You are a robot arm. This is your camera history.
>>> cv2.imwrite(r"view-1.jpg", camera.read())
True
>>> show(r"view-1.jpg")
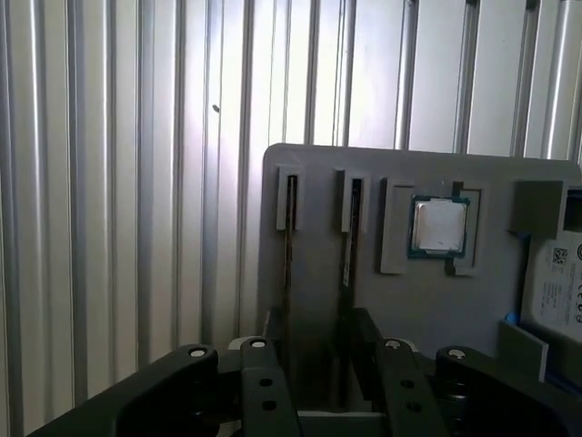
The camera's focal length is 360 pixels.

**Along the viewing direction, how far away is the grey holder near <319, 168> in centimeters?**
21.6cm

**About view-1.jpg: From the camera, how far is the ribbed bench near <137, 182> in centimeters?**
21.9cm

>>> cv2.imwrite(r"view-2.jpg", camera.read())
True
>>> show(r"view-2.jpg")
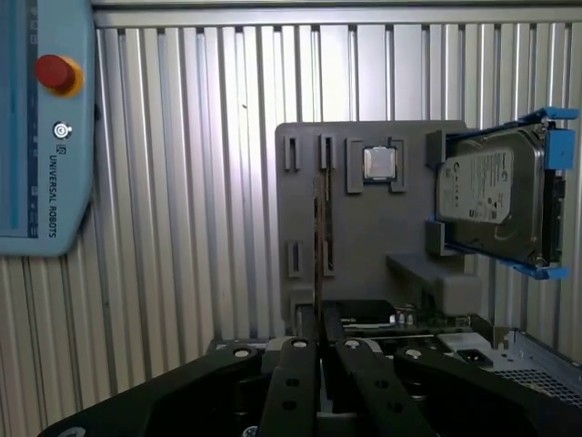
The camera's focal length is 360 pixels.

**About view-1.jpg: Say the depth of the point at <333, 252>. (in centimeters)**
22.2cm

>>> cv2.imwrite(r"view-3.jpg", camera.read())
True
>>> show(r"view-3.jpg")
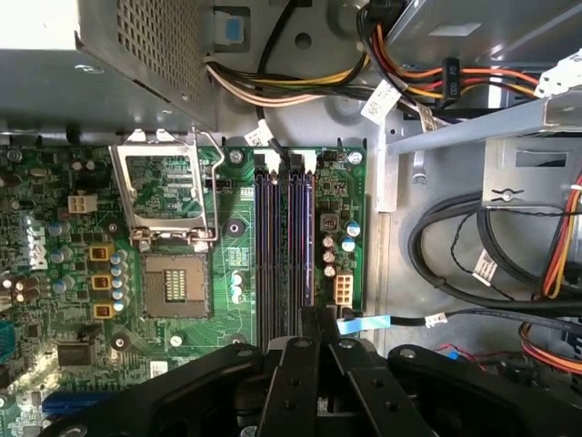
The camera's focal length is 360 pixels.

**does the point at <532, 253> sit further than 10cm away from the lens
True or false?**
true

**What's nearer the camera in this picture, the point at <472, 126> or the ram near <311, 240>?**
the point at <472, 126>

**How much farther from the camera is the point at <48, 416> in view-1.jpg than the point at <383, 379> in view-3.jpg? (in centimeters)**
13.7cm

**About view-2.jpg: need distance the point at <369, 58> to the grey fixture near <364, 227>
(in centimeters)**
18.0cm

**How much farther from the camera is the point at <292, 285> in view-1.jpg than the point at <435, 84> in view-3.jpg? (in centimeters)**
3.0cm

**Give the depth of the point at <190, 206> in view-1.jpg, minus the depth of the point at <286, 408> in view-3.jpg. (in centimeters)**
14.3cm

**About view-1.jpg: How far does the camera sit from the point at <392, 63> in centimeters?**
22.2cm

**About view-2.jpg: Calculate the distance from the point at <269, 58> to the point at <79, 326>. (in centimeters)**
35.5cm

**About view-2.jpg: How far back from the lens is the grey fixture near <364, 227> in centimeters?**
38.9cm

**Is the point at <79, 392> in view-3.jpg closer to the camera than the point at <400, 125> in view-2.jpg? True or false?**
true

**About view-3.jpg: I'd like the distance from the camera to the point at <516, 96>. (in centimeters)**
21.8cm

